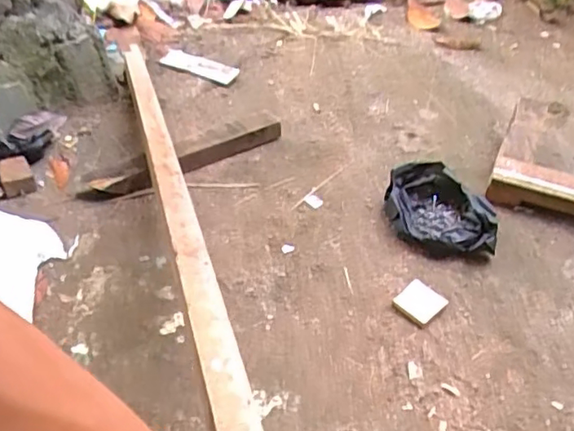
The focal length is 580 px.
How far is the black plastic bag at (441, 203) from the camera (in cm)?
96.3
